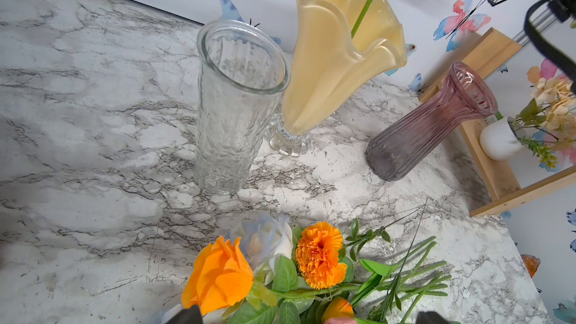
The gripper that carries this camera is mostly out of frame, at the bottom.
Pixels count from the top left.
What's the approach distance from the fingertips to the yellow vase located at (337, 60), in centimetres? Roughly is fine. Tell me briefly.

Close to 20 centimeters.

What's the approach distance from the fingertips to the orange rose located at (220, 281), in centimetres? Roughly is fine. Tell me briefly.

Close to 8 centimeters.

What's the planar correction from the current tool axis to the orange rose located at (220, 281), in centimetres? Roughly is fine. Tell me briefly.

It's 7 centimeters to the left and 7 centimeters down.

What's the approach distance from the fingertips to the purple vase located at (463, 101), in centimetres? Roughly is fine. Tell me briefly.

Close to 28 centimeters.

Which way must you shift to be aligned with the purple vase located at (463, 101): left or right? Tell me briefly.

Looks like right.

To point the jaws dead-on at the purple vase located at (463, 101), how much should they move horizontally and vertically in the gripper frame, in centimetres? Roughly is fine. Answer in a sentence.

It's 22 centimeters to the right and 5 centimeters up in the gripper's frame.

